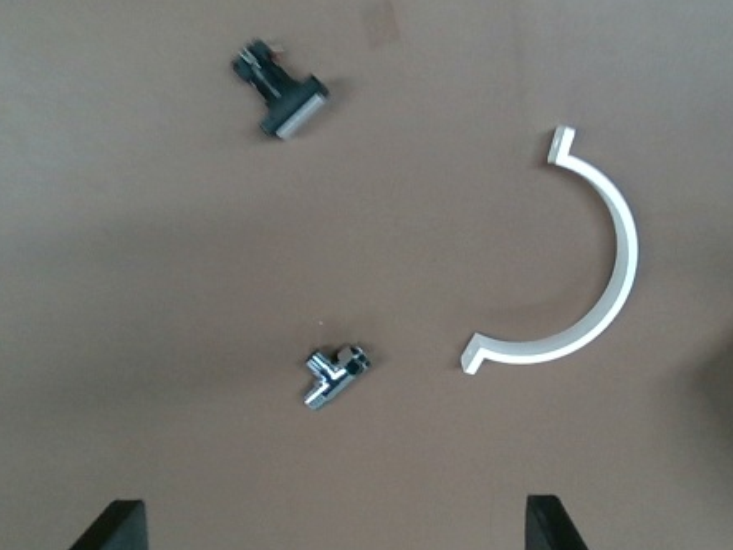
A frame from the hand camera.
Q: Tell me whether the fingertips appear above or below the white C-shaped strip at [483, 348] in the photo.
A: below
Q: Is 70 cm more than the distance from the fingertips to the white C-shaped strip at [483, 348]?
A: yes
